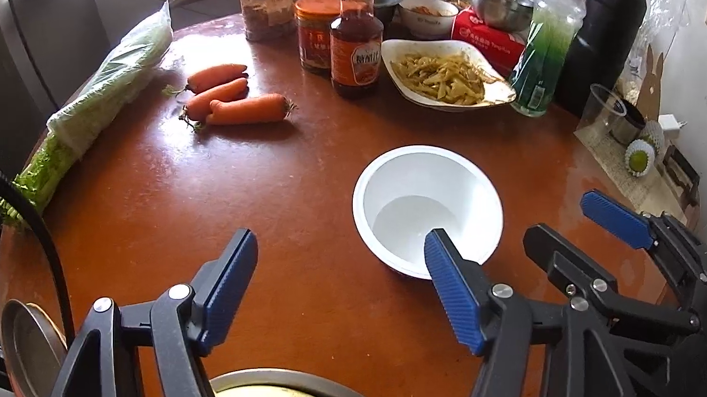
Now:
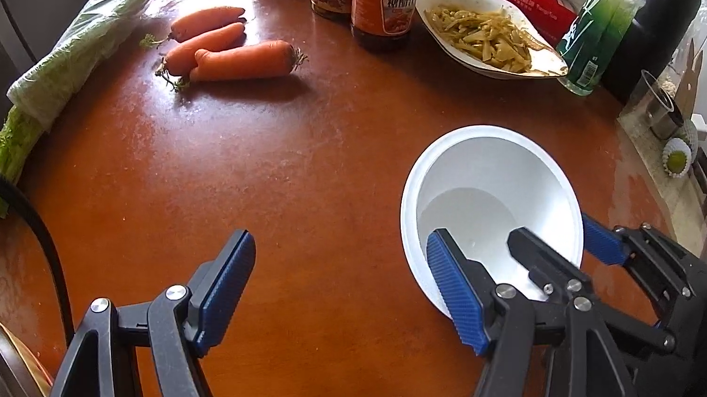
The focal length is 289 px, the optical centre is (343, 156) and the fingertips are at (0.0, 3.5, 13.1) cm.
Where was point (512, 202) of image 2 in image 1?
[453, 203]
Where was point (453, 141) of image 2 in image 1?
[394, 158]
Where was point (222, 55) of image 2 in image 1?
[231, 105]
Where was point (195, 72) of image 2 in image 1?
[210, 118]
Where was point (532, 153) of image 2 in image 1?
[460, 164]
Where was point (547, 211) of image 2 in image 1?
[475, 210]
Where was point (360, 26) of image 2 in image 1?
[337, 79]
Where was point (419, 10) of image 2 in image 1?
[385, 61]
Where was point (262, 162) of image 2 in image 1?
[264, 183]
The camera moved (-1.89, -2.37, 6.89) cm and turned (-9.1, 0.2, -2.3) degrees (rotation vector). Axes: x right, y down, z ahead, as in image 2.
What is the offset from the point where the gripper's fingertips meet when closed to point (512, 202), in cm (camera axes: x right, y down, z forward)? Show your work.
Same point in image 1: (453, 203)
Lens distortion: too large to triangulate
Estimated depth ~ 16.5 cm
Right of the camera ~ 11.1 cm
Down from the camera ~ 3.0 cm
Offset = (right, down, depth) - fingertips = (11.1, 3.0, 16.5) - (0.0, 3.5, 13.1) = (11.1, -0.5, 3.4) cm
Is that point where the fingertips would close? no
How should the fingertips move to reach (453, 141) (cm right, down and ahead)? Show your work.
Same point in image 1: (394, 158)
Lens distortion: small
Corrected for the turn = (394, 158) rotated by (9.1, -0.2, 2.3) degrees = (394, 114)
Parallax in x = 394 - 453 = -59 px
Pixels from centre = 394 - 343 = 51 px
Depth = (focal length * move right - pixels from centre * move ahead) / parallax = (289 * (-1.89) - 51 * 6.89) / (-59) = (-546.21 - 351.39) / (-59) = -897.6 / (-59) = 15.2 cm
Right of the camera ~ 6.1 cm
Down from the camera ~ -0.9 cm
Offset = (right, down, depth) - fingertips = (6.1, -0.9, 15.2) - (0.0, 3.5, 13.1) = (6.1, -4.4, 2.1) cm
Is that point where the fingertips would close? no
